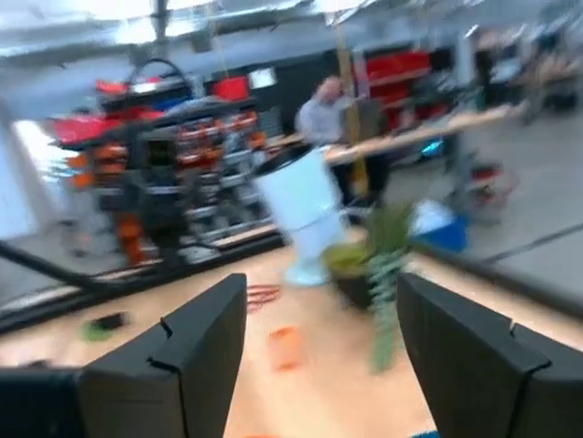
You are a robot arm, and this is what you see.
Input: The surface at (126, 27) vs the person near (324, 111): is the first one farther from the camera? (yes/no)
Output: Yes
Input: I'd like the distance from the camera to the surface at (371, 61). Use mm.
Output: Approx. 4948 millimetres
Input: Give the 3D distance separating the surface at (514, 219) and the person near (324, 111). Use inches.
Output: Approx. 62.0 inches
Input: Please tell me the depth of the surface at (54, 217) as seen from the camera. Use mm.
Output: Approx. 4956 millimetres
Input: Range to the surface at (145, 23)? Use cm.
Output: Approx. 451.0 centimetres
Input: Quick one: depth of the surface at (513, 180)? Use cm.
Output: Approx. 329.5 centimetres
